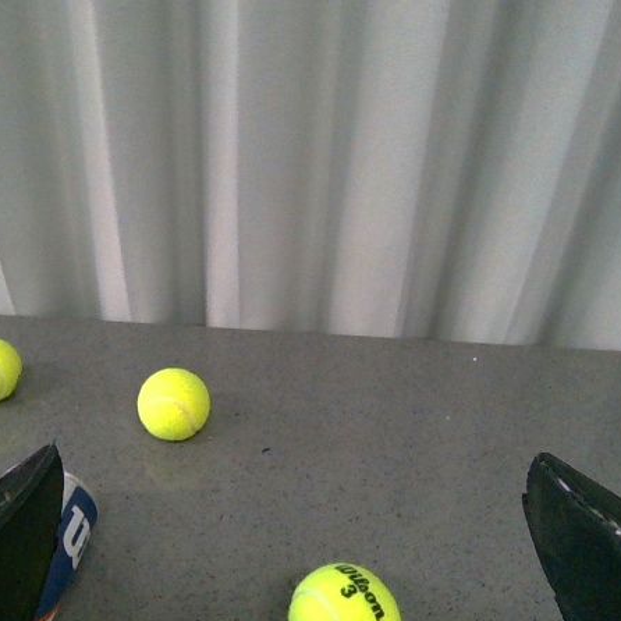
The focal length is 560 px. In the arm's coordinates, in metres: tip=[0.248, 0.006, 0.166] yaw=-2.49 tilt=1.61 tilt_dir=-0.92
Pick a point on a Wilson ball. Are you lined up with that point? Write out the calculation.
Wilson ball: at (347, 616)
Spot straight below the gripper: below the image
Offset right in the image ≈ 0.047 m
Offset up in the image ≈ 0.119 m
Image right, in the arm's axes = (cos(yaw), sin(yaw)) = (cos(-2.49), sin(-2.49)) = (-0.795, -0.606)
Image up, in the arm's axes = (-sin(yaw), cos(yaw)) = (0.606, -0.795)
Move = offset right · image right + offset up · image up = 0.047 · (-0.795, -0.606) + 0.119 · (0.606, -0.795) = (0.035, -0.123) m
Target = tip + move = (0.248, 0.006) + (0.035, -0.123) = (0.283, -0.117) m
Length of the move = √(0.035² + (-0.123)²) = 0.128 m
Lined up (within 0.02 m)? 0.128 ≥ 0.02, so no
